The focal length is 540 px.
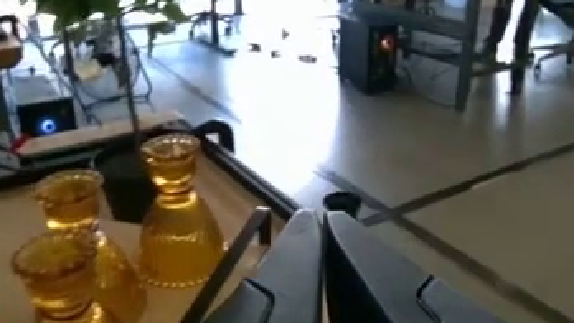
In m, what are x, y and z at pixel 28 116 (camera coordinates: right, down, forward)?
(-1.147, -0.202, 2.371)

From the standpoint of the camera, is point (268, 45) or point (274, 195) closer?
point (274, 195)

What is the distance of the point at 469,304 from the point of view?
0.230 ft

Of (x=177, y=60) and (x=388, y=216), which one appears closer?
(x=388, y=216)

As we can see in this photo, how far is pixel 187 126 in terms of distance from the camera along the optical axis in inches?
39.28

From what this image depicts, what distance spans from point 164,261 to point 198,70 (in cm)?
441.5

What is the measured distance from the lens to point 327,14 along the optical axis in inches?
208.40

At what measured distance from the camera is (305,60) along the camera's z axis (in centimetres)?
481.1

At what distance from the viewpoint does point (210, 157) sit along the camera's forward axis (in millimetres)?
908

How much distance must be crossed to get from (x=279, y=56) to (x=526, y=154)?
257.7cm

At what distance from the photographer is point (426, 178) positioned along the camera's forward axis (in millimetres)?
2776

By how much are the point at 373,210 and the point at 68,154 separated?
179.2cm

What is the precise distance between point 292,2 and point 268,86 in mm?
1421

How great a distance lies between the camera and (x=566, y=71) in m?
4.353

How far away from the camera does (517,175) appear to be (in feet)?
9.173

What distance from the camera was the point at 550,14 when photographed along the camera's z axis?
178.73 inches

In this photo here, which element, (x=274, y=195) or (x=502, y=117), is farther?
(x=502, y=117)

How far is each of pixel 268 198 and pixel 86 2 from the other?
1.192ft

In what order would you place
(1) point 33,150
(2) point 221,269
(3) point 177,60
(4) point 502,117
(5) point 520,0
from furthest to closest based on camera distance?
(3) point 177,60 → (5) point 520,0 → (4) point 502,117 → (1) point 33,150 → (2) point 221,269

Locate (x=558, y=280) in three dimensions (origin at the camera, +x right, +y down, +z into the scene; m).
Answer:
(1.012, 0.445, 2.022)

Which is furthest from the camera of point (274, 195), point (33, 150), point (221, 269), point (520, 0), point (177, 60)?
point (177, 60)

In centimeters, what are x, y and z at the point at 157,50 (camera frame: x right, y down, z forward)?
(-123.5, -106.2, 510.1)

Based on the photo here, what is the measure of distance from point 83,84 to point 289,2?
2.453 meters
